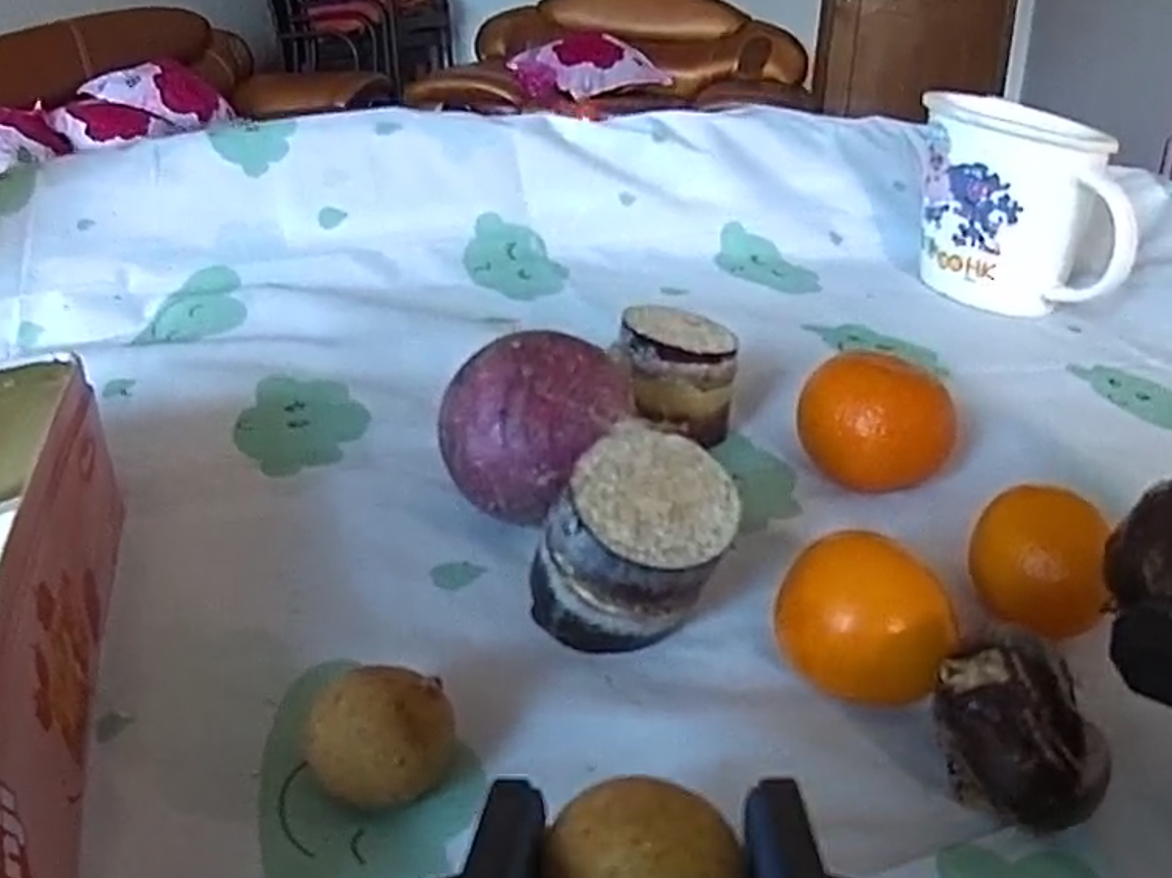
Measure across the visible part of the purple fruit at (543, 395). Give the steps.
Physical size ≈ 4.8 cm
Endpoints: (460, 491), (590, 342)
Size in pixels = √((590 − 460)² + (491 − 342)²) = 198 px
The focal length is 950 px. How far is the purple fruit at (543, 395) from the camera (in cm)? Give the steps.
Depth = focal length × physical size ÷ size in pixels = 950 × 4.8 ÷ 198 = 23.0 cm
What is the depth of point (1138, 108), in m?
2.544
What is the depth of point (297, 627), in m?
0.206
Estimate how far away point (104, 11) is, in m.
2.649
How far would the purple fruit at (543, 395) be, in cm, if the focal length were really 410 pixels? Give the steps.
Depth = focal length × physical size ÷ size in pixels = 410 × 4.8 ÷ 198 = 9.9 cm
